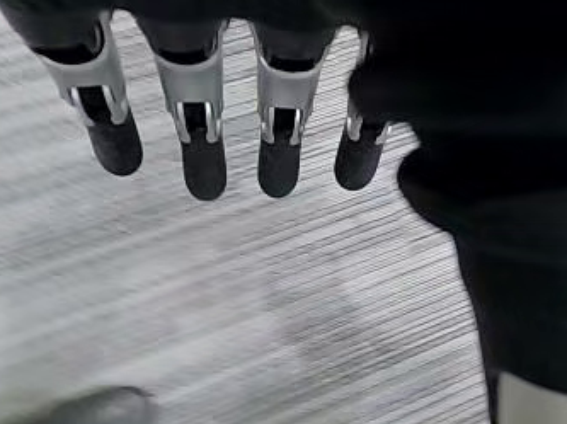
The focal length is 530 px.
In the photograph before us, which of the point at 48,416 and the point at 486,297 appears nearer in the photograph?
the point at 486,297

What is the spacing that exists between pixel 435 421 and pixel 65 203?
1.489ft

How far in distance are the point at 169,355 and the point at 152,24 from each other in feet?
1.550

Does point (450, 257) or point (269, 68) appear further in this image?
point (450, 257)

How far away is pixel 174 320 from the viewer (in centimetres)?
53.0

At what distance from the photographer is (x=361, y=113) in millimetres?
71

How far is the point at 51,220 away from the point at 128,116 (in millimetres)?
414

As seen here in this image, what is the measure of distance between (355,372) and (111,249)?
285mm

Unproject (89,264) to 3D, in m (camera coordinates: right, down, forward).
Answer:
(-0.192, 0.053, 0.523)

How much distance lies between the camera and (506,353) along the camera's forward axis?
6.7 centimetres

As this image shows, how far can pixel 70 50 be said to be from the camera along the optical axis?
0.116 meters

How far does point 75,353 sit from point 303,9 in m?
0.501

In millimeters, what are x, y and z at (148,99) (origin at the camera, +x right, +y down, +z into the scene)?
(-138, -113, 566)

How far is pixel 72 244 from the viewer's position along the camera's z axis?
1.715 feet

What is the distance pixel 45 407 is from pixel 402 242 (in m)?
0.406

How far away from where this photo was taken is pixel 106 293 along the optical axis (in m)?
0.521

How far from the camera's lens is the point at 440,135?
2.47 inches

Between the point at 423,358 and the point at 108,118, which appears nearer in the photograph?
the point at 108,118

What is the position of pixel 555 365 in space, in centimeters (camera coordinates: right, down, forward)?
(3.3, 1.8, 6.3)

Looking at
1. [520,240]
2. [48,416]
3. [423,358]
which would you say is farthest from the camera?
[423,358]

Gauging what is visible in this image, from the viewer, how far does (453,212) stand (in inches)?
2.49

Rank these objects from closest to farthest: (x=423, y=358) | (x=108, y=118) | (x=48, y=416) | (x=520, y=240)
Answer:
(x=520, y=240) → (x=108, y=118) → (x=48, y=416) → (x=423, y=358)

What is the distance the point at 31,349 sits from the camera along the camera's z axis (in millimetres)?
498
